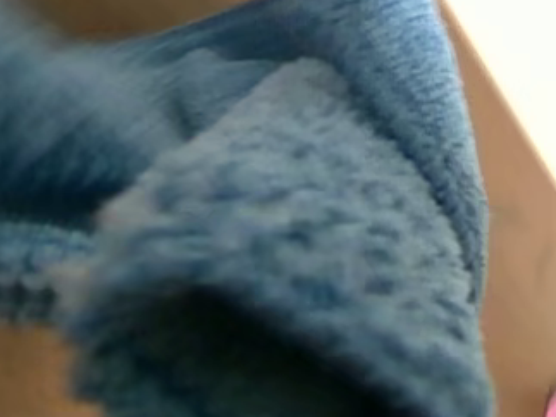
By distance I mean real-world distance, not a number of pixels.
How far off is point 493,85 from point 477,143? Roughly is fine. Point 477,143 and point 493,85 sit about 55 millimeters from each other.
Say the depth of point 493,85. Roughly is fine. Point 493,85 is at a depth of 391 millimeters.
Checking: how far is point 508,414 from point 491,297? Roughly is fine. Point 491,297 lies at a distance from point 508,414 of about 105 millimeters.
If I'm looking through this camera, how far away is point 491,297? Roughly is fine. Point 491,297 has a depth from the camera of 394 millimeters.
What is the true 3D distance from point 494,317 to point 512,97? Roughly is fine. The distance of point 494,317 from point 512,97 is about 169 millimeters.
what depth is point 477,143 at
Roughly is fine. The camera is separated from point 477,143 by 370 millimeters.
Along the viewing direction, how far away is point 508,414? Roughly is fine. The depth of point 508,414 is 426 millimeters.
